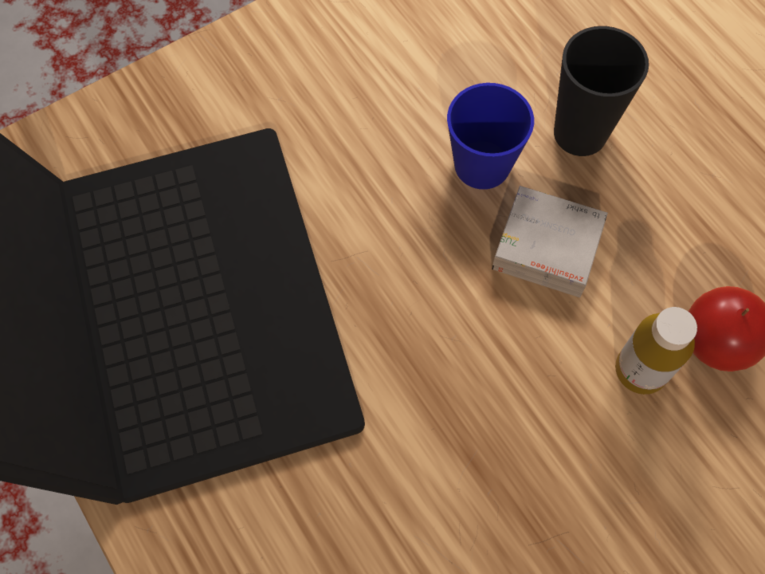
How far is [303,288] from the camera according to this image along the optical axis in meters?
0.799

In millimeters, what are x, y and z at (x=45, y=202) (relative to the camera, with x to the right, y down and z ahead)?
(-289, -72, 790)

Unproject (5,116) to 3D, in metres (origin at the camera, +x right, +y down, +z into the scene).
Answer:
(-0.708, -0.320, 1.735)

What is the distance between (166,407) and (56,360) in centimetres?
9.8

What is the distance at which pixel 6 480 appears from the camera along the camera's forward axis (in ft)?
1.955

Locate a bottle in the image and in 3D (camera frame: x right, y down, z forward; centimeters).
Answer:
(657, 351), at (20.8, 4.9, 70.0)

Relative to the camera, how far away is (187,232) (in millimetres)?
821

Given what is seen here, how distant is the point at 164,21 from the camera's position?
182.1 cm

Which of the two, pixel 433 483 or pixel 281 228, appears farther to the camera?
pixel 281 228

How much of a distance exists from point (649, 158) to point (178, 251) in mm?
441

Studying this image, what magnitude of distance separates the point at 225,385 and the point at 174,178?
20.6 cm

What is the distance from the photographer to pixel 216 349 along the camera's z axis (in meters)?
0.777

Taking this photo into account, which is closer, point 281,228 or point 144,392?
point 144,392

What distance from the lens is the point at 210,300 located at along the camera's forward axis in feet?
2.605

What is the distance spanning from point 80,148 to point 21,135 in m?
0.060

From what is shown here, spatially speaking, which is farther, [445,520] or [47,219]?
[47,219]

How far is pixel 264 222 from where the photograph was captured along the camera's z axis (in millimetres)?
825

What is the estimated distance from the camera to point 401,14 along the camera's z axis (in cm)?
93.0

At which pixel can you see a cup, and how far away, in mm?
(598, 72), 830 mm
